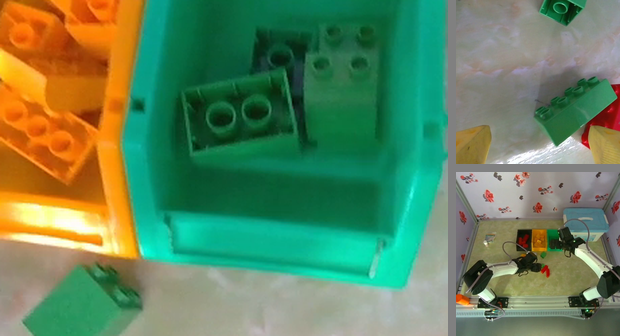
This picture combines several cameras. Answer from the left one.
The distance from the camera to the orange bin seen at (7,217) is 249 millimetres.
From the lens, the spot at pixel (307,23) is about 291 millimetres away.
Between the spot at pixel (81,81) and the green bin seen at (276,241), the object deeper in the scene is the spot at pixel (81,81).
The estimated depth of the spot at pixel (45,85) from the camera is 243 millimetres.
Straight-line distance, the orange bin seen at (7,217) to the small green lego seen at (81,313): 57 millimetres.
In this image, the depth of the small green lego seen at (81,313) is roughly 242 millimetres.
